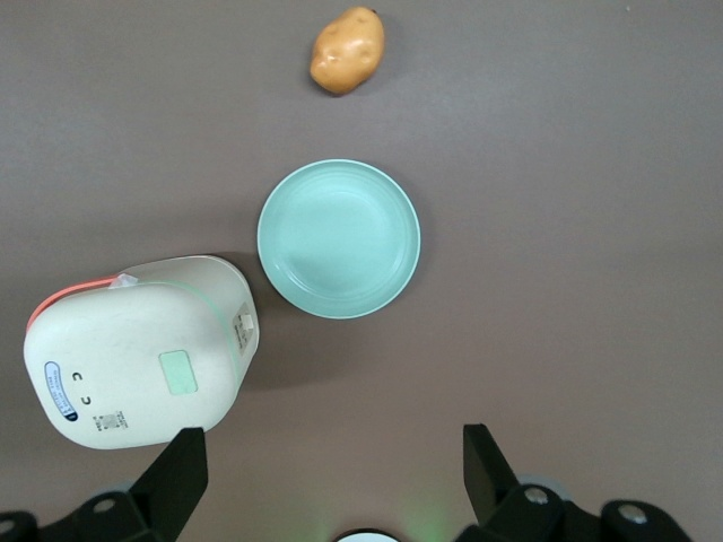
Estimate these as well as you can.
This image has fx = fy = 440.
Q: If the button at 174,361 were moved halfway toward the potato, would it then be left of the potato in the camera's view?
A: yes
Q: If the wrist rolled 180 degrees so the camera is upside down, would the potato show up to the right or left of the button at 174,361?
A: left
Q: Suppose a haze effect is added that grows stronger toward the top of the picture; which of the button at 174,361 or the potato looks hazier?
A: the potato
Q: Were the photo printed and hung upside down on a wall, which of the button at 174,361 or the potato would be seen nearer the ceiling?
A: the button
